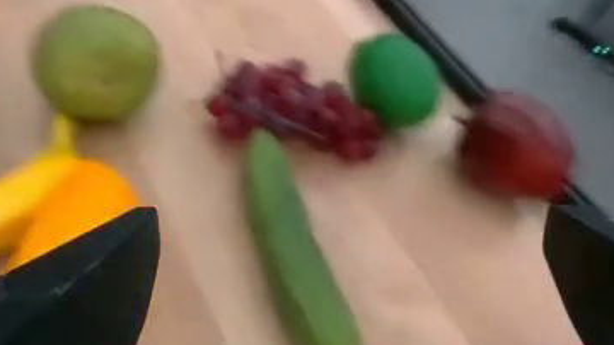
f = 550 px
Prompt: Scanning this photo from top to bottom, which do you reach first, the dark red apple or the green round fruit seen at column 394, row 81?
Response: The green round fruit.

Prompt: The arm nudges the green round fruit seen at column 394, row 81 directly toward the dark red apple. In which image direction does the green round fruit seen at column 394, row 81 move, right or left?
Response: Right.

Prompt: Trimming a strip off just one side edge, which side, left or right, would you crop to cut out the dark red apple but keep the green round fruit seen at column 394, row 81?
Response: Right.

